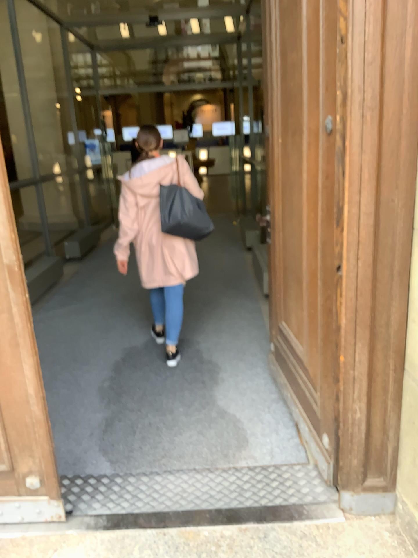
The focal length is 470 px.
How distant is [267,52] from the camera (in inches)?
91.8

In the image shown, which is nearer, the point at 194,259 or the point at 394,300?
the point at 394,300

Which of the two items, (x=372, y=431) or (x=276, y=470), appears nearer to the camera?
(x=372, y=431)

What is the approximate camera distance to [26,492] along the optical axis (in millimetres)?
1861

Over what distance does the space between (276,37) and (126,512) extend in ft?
7.16

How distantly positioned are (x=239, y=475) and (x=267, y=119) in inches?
69.7

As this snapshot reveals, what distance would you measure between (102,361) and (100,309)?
1.15 metres

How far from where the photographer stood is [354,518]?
6.00 feet

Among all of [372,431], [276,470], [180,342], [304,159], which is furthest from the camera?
[180,342]

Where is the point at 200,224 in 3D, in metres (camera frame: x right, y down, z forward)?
(-0.06, -0.32, 2.88)

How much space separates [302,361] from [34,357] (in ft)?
3.93

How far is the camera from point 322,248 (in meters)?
1.80

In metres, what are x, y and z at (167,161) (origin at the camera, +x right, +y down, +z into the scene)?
(-0.27, -0.75, 3.02)

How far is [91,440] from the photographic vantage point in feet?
8.13

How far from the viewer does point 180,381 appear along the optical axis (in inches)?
120

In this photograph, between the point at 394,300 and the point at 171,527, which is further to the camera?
the point at 171,527

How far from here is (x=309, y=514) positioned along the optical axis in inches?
73.4

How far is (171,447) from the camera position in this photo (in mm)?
2396

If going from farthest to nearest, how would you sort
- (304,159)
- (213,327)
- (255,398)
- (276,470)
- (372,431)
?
(213,327) → (255,398) → (276,470) → (304,159) → (372,431)

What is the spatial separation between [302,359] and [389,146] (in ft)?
3.60

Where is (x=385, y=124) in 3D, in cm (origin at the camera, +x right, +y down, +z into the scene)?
(54, -47, 145)

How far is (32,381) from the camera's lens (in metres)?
1.70

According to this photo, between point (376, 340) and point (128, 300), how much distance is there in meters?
3.29
